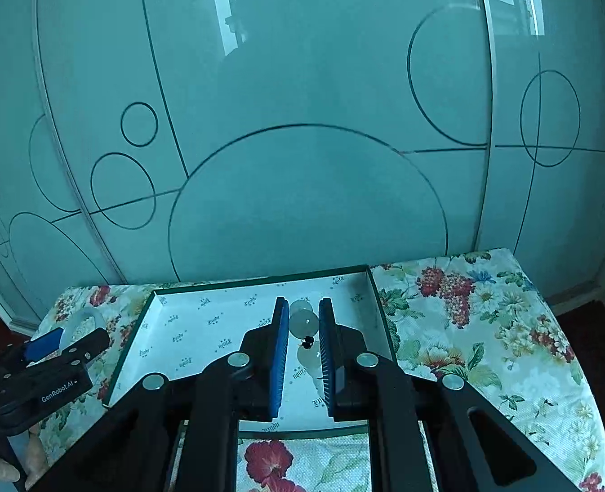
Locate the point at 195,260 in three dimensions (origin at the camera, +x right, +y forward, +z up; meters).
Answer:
(-0.193, 0.476, -0.026)

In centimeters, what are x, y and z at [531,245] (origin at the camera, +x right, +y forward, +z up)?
(52.5, 47.6, -0.4)

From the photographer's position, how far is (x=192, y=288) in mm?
386

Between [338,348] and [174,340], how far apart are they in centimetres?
33.6

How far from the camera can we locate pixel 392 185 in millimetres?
383

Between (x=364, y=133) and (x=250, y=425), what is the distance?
1.233 ft

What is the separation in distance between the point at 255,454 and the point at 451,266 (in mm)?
360

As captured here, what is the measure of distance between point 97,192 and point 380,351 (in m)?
0.52

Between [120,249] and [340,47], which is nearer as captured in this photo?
[340,47]

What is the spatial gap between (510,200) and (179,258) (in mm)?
635

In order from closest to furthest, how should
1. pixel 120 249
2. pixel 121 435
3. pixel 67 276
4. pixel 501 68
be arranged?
pixel 121 435 → pixel 501 68 → pixel 120 249 → pixel 67 276

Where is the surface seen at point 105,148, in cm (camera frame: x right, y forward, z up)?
(-32.5, 35.2, 15.8)

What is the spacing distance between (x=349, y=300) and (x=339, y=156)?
194 mm

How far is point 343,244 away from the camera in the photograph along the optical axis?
0.44m

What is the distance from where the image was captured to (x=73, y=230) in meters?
0.45

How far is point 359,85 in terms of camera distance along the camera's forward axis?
0.30 metres

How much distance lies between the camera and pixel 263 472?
0.19 metres

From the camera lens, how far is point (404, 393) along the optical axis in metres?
0.06

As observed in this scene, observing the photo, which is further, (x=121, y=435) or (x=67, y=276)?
(x=67, y=276)

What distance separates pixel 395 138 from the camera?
342mm

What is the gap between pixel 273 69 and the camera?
296 millimetres

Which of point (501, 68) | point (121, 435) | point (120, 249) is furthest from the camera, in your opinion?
point (120, 249)

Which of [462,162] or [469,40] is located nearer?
[469,40]
